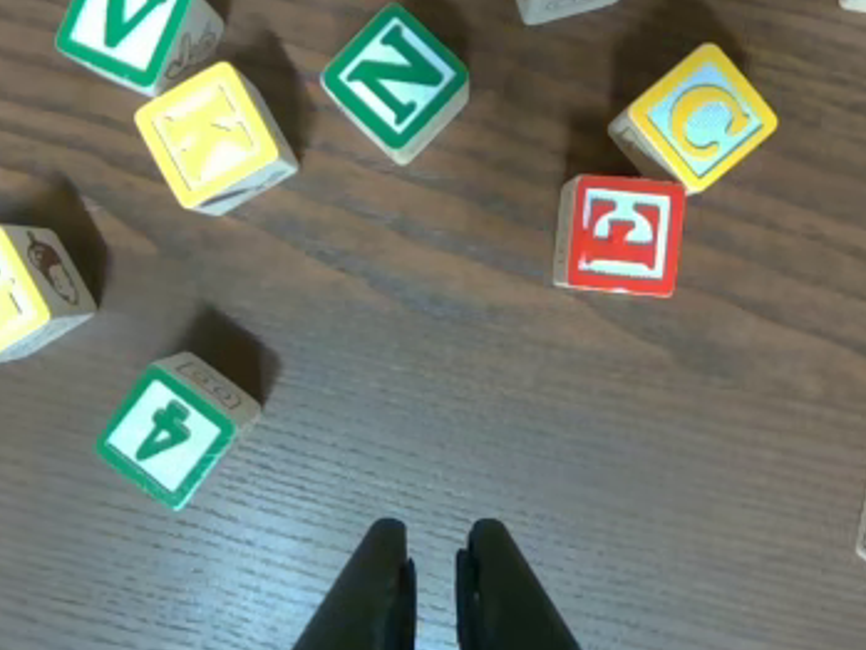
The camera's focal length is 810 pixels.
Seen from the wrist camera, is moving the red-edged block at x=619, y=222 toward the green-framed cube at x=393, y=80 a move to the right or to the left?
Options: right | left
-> left
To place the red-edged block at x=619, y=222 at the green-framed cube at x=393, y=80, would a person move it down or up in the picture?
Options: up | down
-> up
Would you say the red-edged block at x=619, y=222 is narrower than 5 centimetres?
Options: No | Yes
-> Yes
